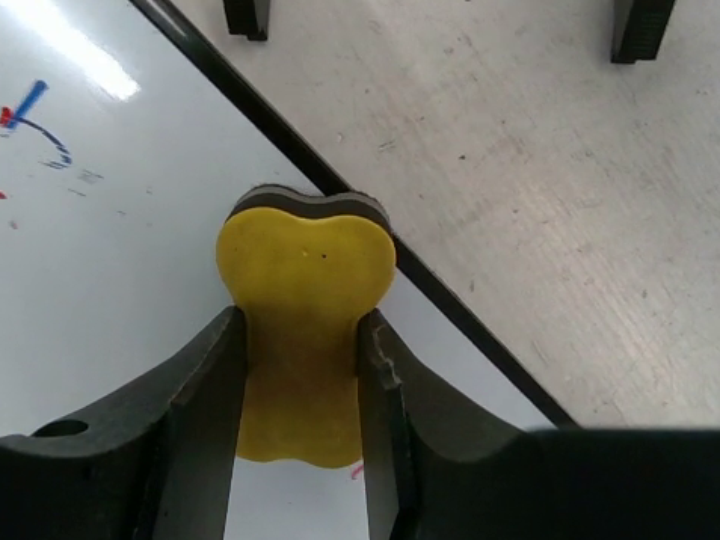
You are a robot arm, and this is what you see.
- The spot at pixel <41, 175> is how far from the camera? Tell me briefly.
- Maybe 5.2 inches.
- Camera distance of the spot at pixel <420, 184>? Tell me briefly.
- About 9.6 inches from the camera.
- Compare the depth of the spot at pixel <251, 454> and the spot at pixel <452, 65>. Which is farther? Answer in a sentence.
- The spot at pixel <452, 65> is more distant.
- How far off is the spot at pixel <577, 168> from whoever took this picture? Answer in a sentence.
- It's 9.1 inches away.
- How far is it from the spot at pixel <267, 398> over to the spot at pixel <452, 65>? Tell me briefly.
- Estimated: 6.2 inches.
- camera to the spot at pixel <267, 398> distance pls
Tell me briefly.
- 5.7 inches from the camera.
